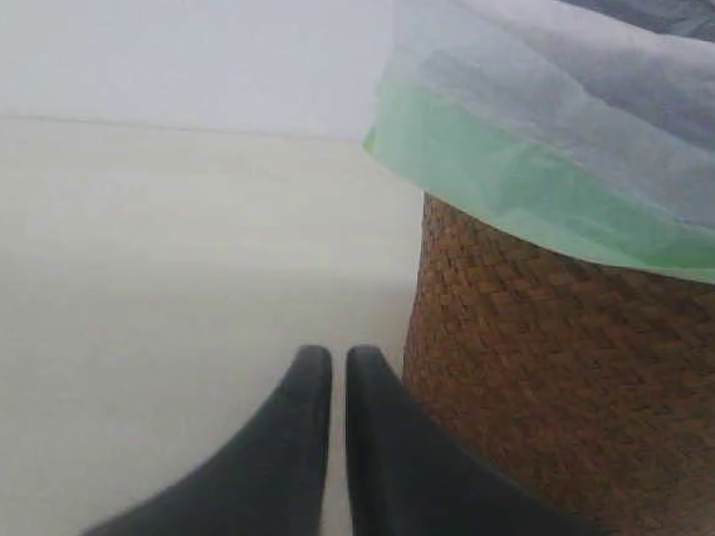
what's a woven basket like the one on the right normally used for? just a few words holding or storing things
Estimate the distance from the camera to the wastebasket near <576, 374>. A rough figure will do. 248 millimeters
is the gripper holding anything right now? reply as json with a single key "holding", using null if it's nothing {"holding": null}
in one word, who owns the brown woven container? unknown
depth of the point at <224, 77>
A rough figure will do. 620 millimeters
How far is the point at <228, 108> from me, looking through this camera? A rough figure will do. 640 millimeters
